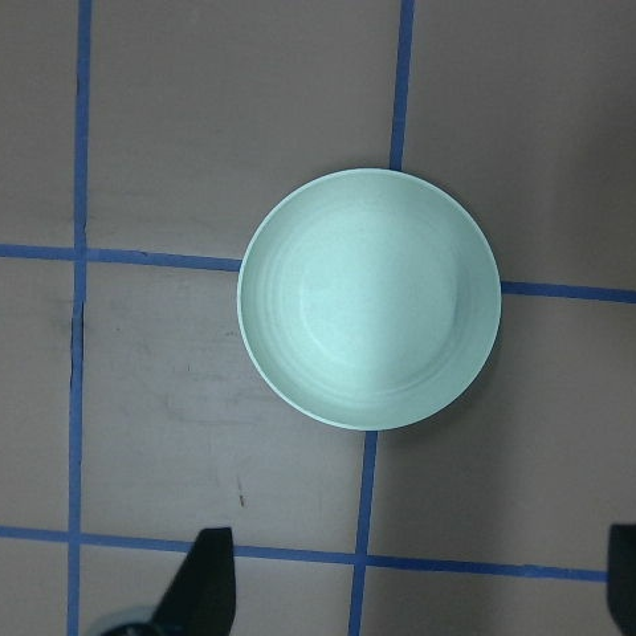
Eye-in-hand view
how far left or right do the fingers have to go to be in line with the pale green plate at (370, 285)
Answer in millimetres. 12 mm to the left
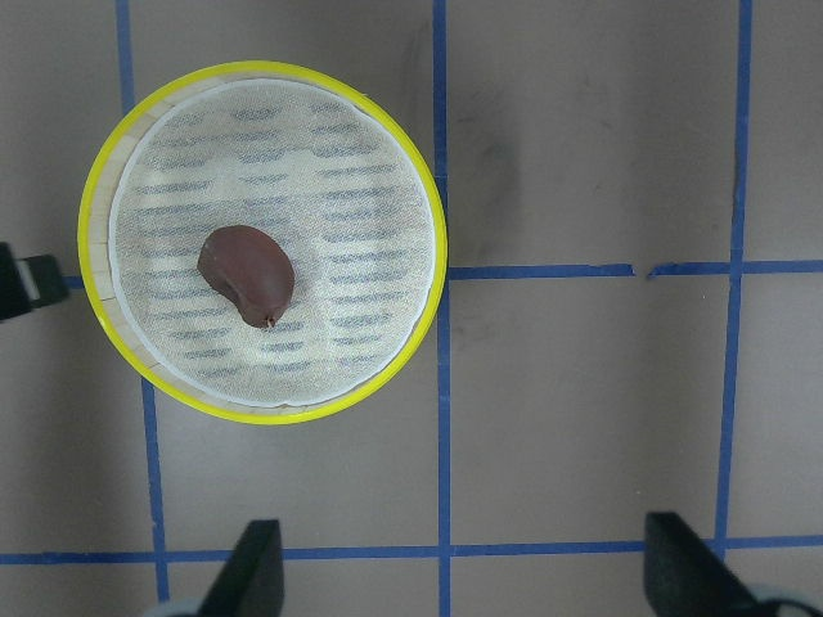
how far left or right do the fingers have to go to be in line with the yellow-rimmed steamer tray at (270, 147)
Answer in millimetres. 106 mm to the left
